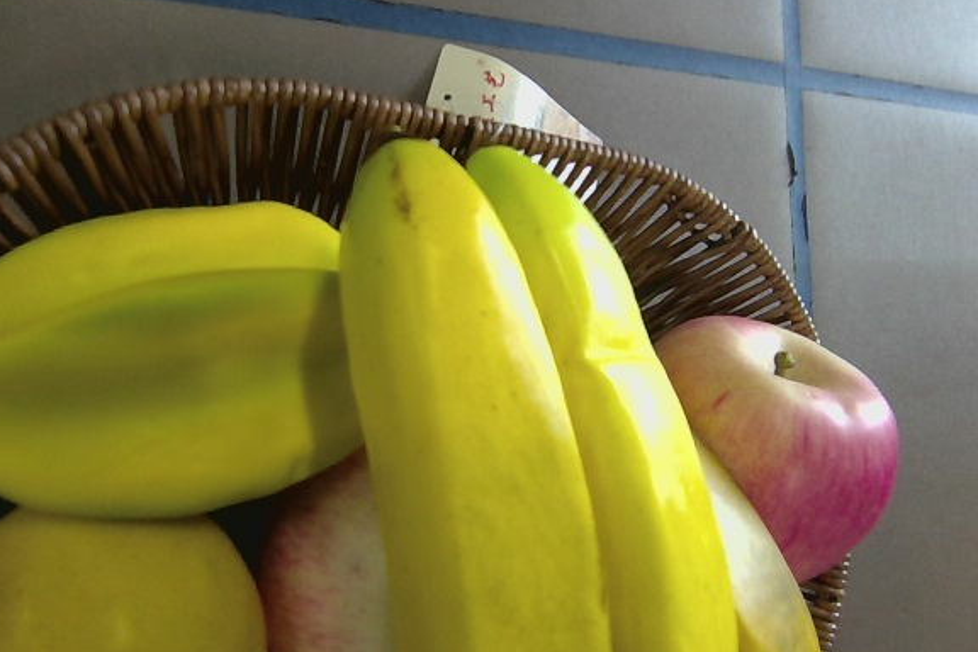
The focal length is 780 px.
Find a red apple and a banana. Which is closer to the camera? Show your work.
Red apple: at (795, 420), depth ≈ 21.0 cm
Banana: at (493, 559), depth ≈ 12.1 cm
Depths: 12.1 < 21.0
Answer: banana
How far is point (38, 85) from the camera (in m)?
0.207
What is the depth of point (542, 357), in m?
0.133
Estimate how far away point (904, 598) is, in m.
0.360
